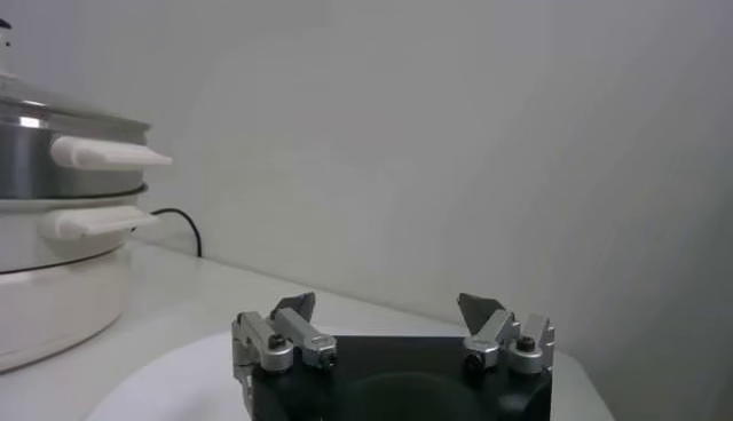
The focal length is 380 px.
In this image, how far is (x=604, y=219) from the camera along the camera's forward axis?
496 mm

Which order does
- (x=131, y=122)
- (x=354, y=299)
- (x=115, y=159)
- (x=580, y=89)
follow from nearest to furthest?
1. (x=115, y=159)
2. (x=131, y=122)
3. (x=580, y=89)
4. (x=354, y=299)

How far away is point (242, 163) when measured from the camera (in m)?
0.638

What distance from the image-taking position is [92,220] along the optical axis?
0.307 m

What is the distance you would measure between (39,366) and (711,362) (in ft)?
2.465

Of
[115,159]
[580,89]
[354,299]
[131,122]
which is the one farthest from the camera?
[354,299]

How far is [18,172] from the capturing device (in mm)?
275

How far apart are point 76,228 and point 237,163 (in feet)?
1.173

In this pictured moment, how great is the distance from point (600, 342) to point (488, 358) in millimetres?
473

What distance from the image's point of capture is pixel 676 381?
498 millimetres

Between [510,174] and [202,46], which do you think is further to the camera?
[202,46]

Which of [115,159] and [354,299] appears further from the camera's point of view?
[354,299]

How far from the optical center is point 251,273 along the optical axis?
0.632 metres

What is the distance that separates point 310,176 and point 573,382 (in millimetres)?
457

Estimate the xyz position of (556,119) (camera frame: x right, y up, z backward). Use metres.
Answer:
(0.247, 0.124, -0.498)

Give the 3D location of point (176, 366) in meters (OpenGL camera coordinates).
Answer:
(-0.165, -0.131, -0.316)

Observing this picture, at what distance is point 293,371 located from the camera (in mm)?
141

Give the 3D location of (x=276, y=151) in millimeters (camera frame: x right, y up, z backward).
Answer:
(-156, 100, -620)

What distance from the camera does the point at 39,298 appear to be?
30.7cm

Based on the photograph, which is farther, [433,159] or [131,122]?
[433,159]

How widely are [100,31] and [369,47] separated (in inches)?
20.81

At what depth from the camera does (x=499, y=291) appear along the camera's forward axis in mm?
542

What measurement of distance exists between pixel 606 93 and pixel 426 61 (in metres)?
0.239
